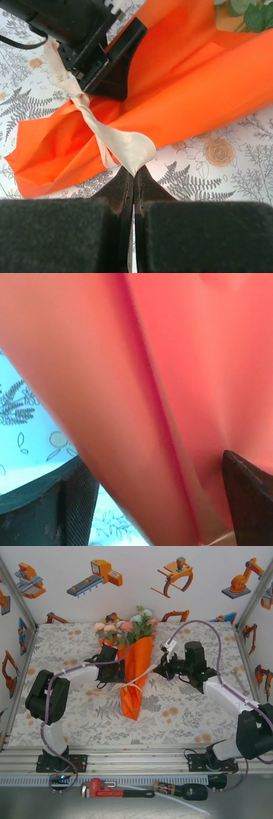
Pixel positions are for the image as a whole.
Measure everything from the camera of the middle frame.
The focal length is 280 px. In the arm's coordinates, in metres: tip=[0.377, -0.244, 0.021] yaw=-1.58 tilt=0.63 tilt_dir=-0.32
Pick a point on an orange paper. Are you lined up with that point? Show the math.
Orange paper: at (253, 356)
Where the gripper would land if lowered straight down: (160, 455)
Offset right in the image ≈ 0.042 m
Offset up in the image ≈ 0.051 m
Image right, in the arm's axes = (cos(yaw), sin(yaw)) = (cos(-1.58), sin(-1.58)) = (-0.009, -1.000)
Image up, in the arm's axes = (-sin(yaw), cos(yaw)) = (1.000, -0.009)
Move = offset right · image right + offset up · image up = 0.042 · (-0.009, -1.000) + 0.051 · (1.000, -0.009) = (0.051, -0.042) m
Goal = tip + move = (0.377, -0.244) + (0.051, -0.042) = (0.428, -0.286) m
Distance to move = √(0.051² + (-0.042)²) = 0.066 m
Lined up (within 0.02 m)? 0.066 ≥ 0.02, so no
